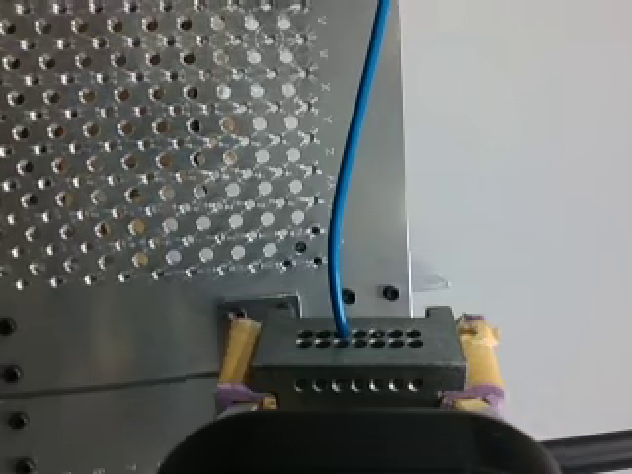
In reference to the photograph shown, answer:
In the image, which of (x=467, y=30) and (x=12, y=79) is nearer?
(x=12, y=79)

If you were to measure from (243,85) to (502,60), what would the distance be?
7.27 inches

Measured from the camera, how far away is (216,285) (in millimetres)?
387

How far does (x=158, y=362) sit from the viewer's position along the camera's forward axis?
38.8 centimetres

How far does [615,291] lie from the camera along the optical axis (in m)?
0.451

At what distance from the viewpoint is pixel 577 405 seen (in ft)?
1.507

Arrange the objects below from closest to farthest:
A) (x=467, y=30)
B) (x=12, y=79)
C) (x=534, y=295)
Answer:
(x=12, y=79), (x=467, y=30), (x=534, y=295)

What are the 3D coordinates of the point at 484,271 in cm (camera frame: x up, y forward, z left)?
(-2.6, 43.8, -12.7)

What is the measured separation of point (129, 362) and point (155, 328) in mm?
27

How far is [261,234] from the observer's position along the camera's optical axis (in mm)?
386

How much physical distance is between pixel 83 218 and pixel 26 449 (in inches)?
5.95

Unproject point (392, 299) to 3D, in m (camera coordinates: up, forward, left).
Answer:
(-0.042, 0.396, -0.051)

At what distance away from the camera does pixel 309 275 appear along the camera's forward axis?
391mm

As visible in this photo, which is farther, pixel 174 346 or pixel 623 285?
pixel 623 285

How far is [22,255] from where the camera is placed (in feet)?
1.231

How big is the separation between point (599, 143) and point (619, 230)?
6.9 centimetres

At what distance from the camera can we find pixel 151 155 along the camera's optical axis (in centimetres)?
37.6
